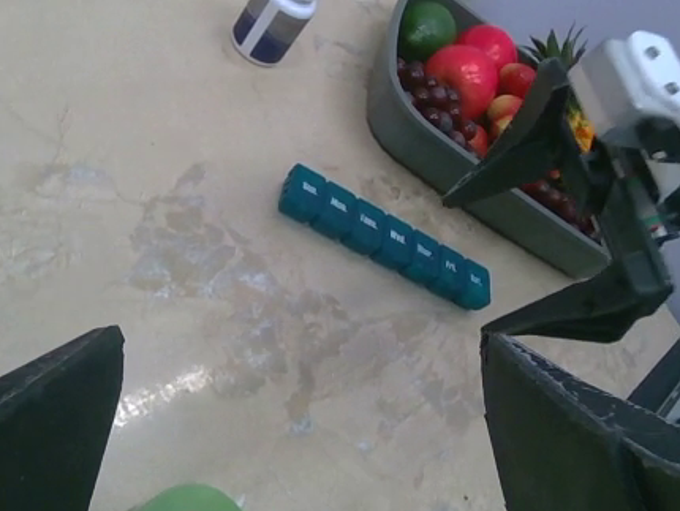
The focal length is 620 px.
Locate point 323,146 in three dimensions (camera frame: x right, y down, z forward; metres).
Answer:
(-0.015, -0.095, 0.535)

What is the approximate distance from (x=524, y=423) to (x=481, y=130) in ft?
1.78

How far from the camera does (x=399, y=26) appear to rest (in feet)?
1.91

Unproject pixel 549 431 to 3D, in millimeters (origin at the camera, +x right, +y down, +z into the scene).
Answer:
(34, 29, 102)

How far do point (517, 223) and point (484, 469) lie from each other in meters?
0.24

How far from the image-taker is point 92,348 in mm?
127

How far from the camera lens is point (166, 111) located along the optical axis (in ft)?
1.49

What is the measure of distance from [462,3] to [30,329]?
57.5 centimetres

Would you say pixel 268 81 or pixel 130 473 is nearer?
pixel 130 473

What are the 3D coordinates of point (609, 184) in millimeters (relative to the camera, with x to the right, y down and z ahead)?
(140, -37, 320)

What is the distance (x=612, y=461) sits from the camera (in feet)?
0.26

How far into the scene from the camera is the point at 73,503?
119mm

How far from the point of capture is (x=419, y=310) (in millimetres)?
506

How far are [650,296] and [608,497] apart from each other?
0.23m

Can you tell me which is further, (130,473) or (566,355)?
(566,355)

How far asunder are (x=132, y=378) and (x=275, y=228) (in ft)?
0.53

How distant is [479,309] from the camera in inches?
20.94

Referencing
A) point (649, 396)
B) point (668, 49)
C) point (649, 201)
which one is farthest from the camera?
point (649, 396)

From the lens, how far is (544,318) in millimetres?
344

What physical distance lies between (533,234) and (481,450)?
23.1 centimetres

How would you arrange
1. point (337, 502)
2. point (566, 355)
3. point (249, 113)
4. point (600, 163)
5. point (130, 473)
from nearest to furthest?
point (130, 473) < point (600, 163) < point (337, 502) < point (249, 113) < point (566, 355)

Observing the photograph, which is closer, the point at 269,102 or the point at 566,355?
the point at 269,102

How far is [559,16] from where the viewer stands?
2.692ft
